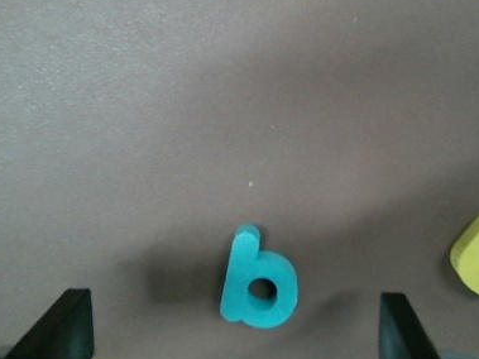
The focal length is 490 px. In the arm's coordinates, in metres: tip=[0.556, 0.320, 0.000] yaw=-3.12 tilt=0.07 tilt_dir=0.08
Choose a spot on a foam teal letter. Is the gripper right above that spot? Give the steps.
Foam teal letter: at (250, 263)
Where the gripper would land: (240, 303)
Error right in the image ≈ 0.004 m
Error up in the image ≈ 0.015 m
Image right, in the arm's axes = (cos(yaw), sin(yaw)) = (cos(-3.12), sin(-3.12)) = (-1.000, -0.022)
Image up, in the arm's axes = (-sin(yaw), cos(yaw)) = (0.022, -1.000)
Move = error right × image right + error up × image up = 0.004 × (-1.000, -0.022) + 0.015 × (0.022, -1.000) = (-0.004, -0.015) m
New position = tip + move = (0.556, 0.320) + (-0.004, -0.015) = (0.552, 0.305) m
Length of the move = √((-0.004)² + (-0.015)²) = 0.016 m
Lined up (within 0.02 m)? 0.016 < 0.02, so yes
